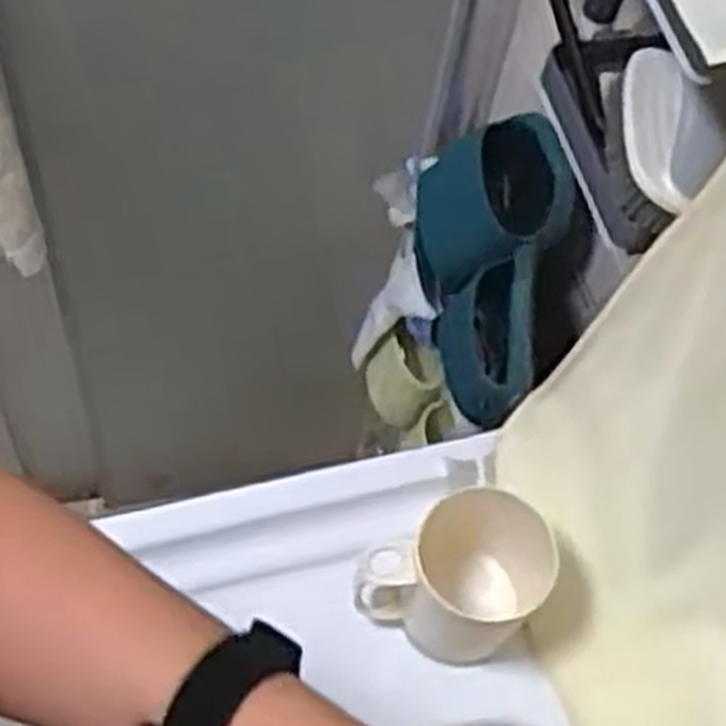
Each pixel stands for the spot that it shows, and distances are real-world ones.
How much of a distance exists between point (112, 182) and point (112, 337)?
0.671 ft

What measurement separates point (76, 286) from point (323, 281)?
0.913ft

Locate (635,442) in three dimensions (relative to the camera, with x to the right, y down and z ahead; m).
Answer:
(0.155, 0.046, 0.696)

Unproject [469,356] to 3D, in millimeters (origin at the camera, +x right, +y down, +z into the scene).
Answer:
(88, -5, 1003)

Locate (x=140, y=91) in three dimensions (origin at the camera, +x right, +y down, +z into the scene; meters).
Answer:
(-0.218, -0.266, 1.181)

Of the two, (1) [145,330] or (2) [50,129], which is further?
(1) [145,330]

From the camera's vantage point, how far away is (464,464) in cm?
77.2

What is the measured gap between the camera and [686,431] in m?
0.67

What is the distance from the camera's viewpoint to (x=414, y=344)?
109.3 centimetres

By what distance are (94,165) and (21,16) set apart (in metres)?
0.19

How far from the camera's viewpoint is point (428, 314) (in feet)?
3.39

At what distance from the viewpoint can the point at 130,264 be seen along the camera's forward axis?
134.5cm

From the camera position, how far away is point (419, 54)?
45.14 inches

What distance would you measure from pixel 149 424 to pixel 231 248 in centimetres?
25.6

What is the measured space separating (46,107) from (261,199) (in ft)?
0.79

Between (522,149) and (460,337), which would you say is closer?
(522,149)

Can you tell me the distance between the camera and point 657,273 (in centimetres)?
63.1

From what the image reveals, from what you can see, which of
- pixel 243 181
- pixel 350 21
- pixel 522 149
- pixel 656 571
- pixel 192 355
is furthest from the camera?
pixel 192 355

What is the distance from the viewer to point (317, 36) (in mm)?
1124

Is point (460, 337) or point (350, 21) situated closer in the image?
point (460, 337)

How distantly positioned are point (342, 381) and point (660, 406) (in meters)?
0.78

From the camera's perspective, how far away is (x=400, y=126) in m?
1.23

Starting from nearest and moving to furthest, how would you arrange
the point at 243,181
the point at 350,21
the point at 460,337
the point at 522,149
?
1. the point at 522,149
2. the point at 460,337
3. the point at 350,21
4. the point at 243,181
